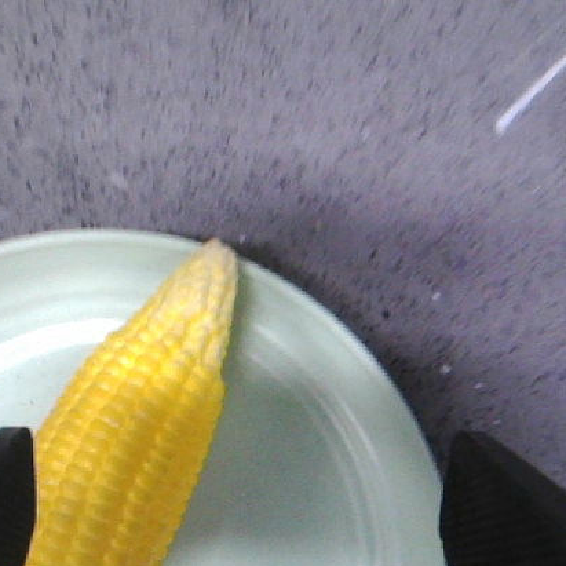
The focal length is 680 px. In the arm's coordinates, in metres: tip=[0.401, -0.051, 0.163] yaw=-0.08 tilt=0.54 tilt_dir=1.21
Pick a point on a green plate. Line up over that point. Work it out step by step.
Green plate: pixel (306, 554)
Where the gripper would land: (203, 455)
Offset right in the picture ≈ 0.034 m
Offset up in the picture ≈ -0.029 m
Picture right, in the arm's axes = (cos(yaw), sin(yaw)) = (cos(-0.08), sin(-0.08)) = (0.997, -0.080)
Picture up, in the arm's axes = (-sin(yaw), cos(yaw)) = (0.080, 0.997)
Move = offset right * picture right + offset up * picture up = 0.034 * (0.997, -0.080) + (-0.029) * (0.080, 0.997) = (0.032, -0.032) m
Goal = tip + move = (0.401, -0.051) + (0.032, -0.032) = (0.433, -0.083) m
Length of the move = sqrt(0.032^2 + (-0.032)^2) = 0.045 m
Lined up before the move (within 0.02 m)? 0.045 >= 0.02, so no
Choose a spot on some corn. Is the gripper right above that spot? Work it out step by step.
Corn: pixel (123, 444)
Where the gripper would land: (203, 455)
Offset right in the picture ≈ -0.021 m
Offset up in the picture ≈ 0.003 m
Picture right, in the arm's axes = (cos(yaw), sin(yaw)) = (cos(-0.08), sin(-0.08)) = (0.997, -0.080)
Picture up, in the arm's axes = (-sin(yaw), cos(yaw)) = (0.080, 0.997)
Move = offset right * picture right + offset up * picture up = -0.021 * (0.997, -0.080) + 0.003 * (0.080, 0.997) = (-0.021, 0.005) m
Goal = tip + move = (0.401, -0.051) + (-0.021, 0.005) = (0.380, -0.046) m
Length of the move = sqrt((-0.021)^2 + 0.005^2) = 0.022 m
Lined up (within 0.02 m)? 0.022 >= 0.02, so no
